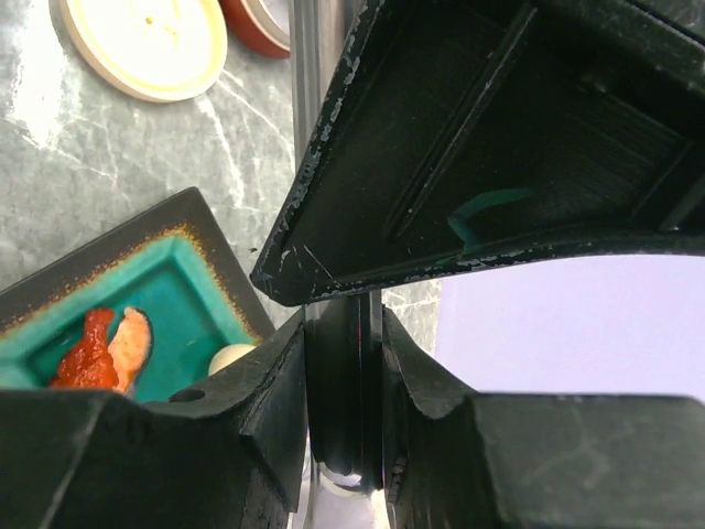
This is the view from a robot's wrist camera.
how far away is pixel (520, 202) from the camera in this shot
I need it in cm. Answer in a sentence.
The picture puts pixel (520, 202) at a depth of 8.2 cm.
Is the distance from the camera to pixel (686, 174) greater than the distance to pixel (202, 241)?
no
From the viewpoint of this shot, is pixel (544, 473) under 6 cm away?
yes
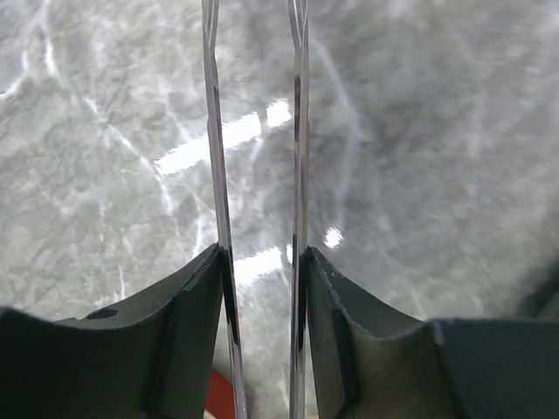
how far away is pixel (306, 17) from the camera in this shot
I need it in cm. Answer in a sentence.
The picture puts pixel (306, 17) at a depth of 18.0 cm.
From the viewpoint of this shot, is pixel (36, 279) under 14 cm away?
no
